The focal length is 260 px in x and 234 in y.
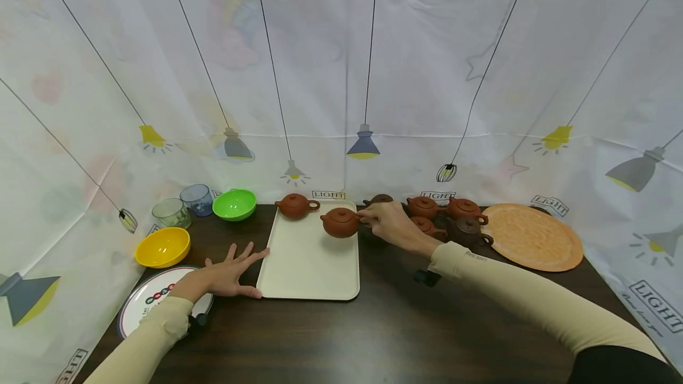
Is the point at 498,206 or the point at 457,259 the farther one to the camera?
the point at 498,206

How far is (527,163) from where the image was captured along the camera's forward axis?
0.601 m

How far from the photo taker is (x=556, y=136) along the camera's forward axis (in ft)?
1.739

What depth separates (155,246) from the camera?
0.634 meters

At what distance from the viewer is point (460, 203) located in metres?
0.650

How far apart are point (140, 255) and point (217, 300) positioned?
0.229 m

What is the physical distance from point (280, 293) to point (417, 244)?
0.303 m

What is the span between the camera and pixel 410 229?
456mm

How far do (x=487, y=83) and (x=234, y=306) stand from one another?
0.684 m

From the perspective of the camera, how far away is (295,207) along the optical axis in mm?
696

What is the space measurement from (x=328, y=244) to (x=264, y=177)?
262 mm

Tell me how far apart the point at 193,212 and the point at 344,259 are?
18.72 inches

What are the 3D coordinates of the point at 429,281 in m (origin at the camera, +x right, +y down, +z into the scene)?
(0.164, 0.167, 0.447)

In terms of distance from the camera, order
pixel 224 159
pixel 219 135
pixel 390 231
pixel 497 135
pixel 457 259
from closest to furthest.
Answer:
pixel 457 259 → pixel 390 231 → pixel 497 135 → pixel 219 135 → pixel 224 159

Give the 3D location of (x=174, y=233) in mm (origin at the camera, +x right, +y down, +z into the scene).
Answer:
(-392, 110, 650)

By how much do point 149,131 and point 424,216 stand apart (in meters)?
0.685

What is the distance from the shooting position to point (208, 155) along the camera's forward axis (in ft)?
2.167

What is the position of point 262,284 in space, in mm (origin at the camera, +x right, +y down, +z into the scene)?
(-149, 217, 562)

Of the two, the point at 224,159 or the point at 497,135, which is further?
the point at 224,159

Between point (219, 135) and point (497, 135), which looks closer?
point (497, 135)

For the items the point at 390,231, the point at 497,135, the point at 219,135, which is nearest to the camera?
the point at 390,231

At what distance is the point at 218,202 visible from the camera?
0.732m

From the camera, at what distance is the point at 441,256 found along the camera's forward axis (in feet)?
1.332
